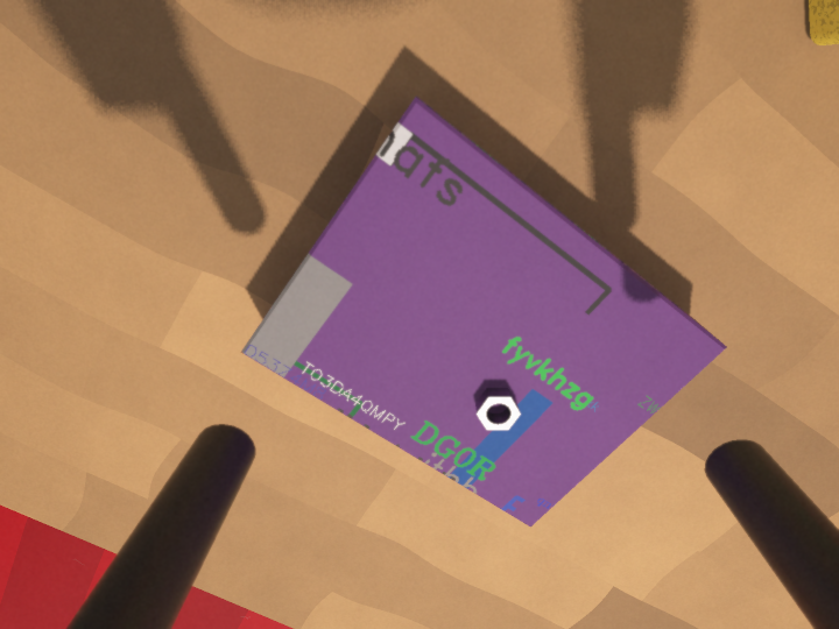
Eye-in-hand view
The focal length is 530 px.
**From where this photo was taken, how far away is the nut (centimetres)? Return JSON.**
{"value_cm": 13.9}

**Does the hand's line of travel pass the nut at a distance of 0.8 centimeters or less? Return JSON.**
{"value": false}

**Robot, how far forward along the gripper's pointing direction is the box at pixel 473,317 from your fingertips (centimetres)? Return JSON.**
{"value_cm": 4.0}

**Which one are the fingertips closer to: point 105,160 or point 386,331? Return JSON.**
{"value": "point 386,331"}

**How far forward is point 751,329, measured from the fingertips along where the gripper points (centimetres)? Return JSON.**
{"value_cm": 6.3}

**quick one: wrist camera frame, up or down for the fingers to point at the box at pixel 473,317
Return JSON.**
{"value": "up"}

